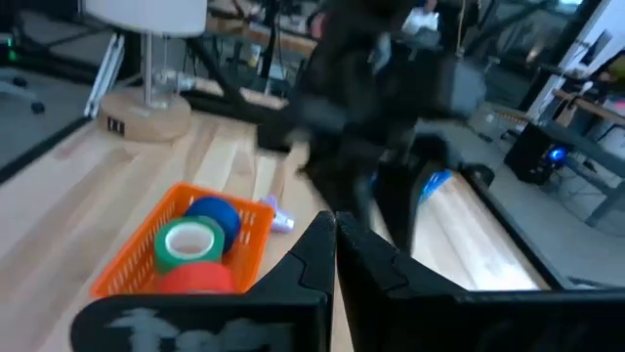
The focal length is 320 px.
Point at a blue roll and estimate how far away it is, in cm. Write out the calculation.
Position in the image: (215, 215)
Edges: (197, 199), (236, 236)
Span in pixels = √((236 - 197)² + (236 - 199)²) = 54 px
Physical span ≈ 5.6 cm
Depth = focal length · physical span / span in pixels = 320 · 5.6 / 54 = 33.2 cm
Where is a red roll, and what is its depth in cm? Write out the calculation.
Position in the image: (190, 279)
Edges: (163, 277), (232, 277)
Span in pixels = 232 - 163 = 69 px
Physical span ≈ 5.5 cm
Depth = focal length · physical span / span in pixels = 320 · 5.5 / 69 = 25.5 cm
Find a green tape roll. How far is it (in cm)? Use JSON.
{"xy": [186, 242], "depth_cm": 29.4}
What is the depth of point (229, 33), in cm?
145.9
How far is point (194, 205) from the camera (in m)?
0.33
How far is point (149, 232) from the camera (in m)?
0.29
